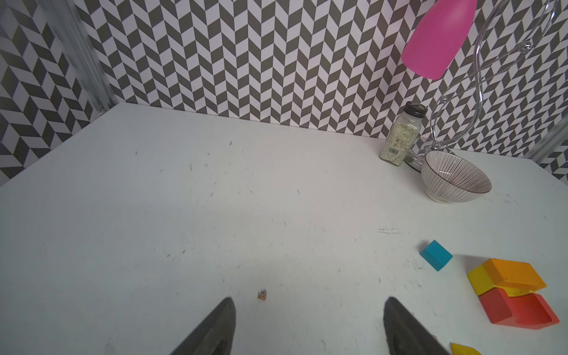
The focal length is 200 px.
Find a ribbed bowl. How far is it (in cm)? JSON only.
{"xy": [442, 180], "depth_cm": 33.3}
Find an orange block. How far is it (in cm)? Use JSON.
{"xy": [509, 274], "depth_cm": 24.0}
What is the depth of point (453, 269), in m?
0.28
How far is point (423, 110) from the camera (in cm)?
37.9
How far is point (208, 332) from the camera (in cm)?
6.8
